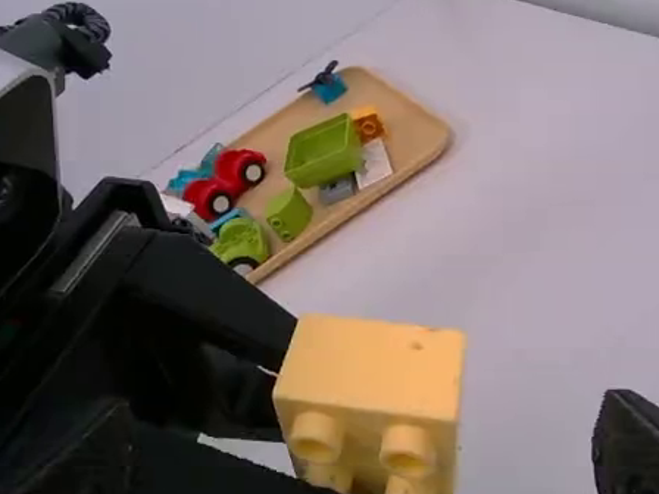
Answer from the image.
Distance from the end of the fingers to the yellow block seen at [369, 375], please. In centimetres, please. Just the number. 1.0
